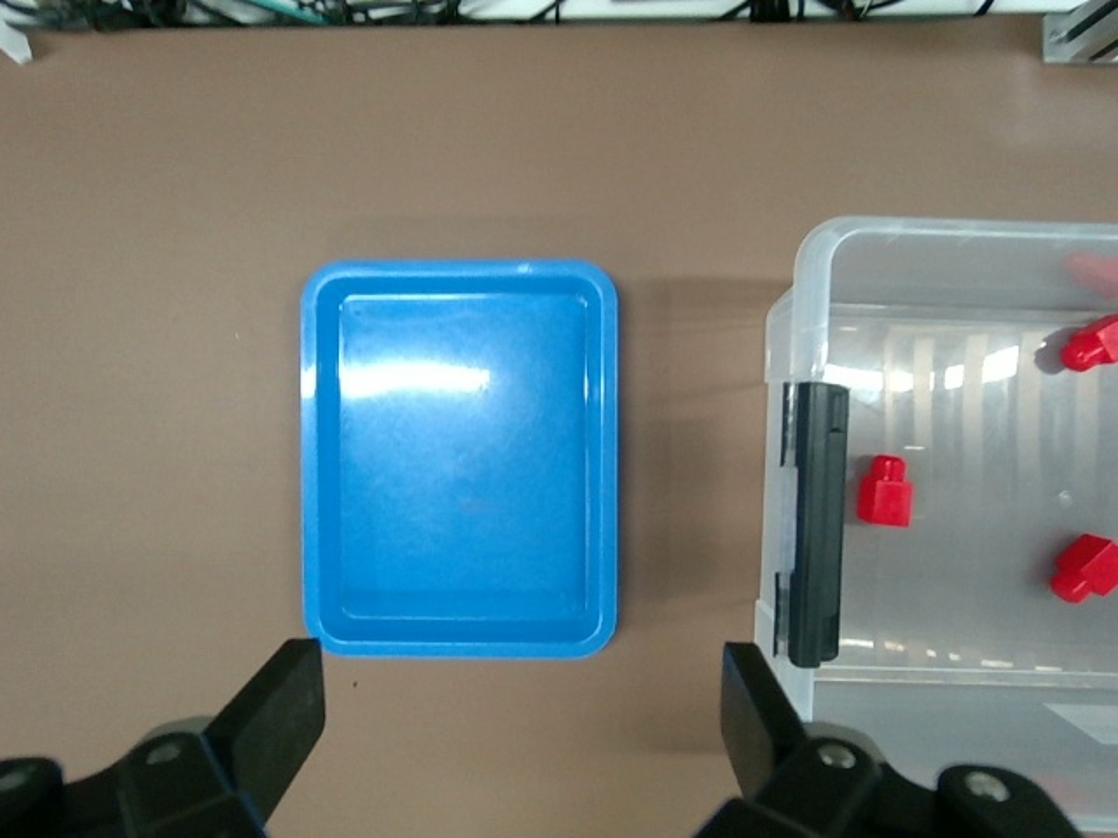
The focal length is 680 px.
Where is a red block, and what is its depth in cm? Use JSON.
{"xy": [886, 493], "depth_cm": 55.0}
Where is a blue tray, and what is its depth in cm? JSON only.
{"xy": [460, 379], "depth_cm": 58.9}
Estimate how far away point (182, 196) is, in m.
0.59
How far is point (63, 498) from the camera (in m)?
0.59
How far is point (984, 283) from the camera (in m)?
0.51
